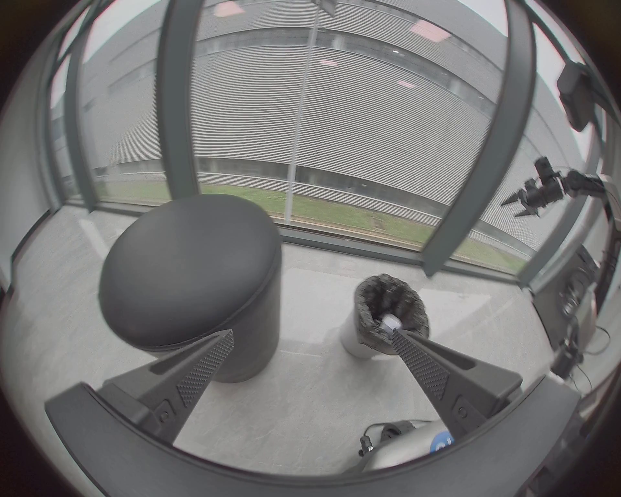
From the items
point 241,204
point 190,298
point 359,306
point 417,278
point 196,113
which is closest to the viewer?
point 190,298

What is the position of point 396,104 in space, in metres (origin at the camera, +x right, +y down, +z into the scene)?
(0.335, -0.565, 0.483)

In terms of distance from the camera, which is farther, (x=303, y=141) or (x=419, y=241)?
(x=419, y=241)

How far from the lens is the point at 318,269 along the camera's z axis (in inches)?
31.81

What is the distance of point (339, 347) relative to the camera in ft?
1.796

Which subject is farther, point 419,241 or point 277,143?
point 419,241

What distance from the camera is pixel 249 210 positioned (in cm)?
29.1

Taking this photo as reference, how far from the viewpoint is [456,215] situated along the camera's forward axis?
69.3cm

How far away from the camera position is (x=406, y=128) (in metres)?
0.537

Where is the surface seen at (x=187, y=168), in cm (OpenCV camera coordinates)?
(-62.2, -40.7, 67.5)

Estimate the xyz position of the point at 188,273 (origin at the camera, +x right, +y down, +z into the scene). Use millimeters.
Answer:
(-146, 29, 173)

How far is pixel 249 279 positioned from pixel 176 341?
0.350ft

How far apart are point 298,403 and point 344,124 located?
3.262ft

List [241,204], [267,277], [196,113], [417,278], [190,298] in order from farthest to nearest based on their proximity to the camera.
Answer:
[417,278] > [196,113] > [241,204] > [267,277] > [190,298]

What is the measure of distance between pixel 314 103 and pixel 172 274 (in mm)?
719

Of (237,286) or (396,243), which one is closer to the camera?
(237,286)

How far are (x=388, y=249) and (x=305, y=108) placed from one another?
0.829m

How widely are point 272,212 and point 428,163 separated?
0.812m

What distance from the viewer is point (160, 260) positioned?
17.5cm

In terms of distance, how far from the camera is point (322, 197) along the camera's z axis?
799mm

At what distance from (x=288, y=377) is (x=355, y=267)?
596 mm

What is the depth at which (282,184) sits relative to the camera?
2.525ft

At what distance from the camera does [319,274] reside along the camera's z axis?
78.7 centimetres
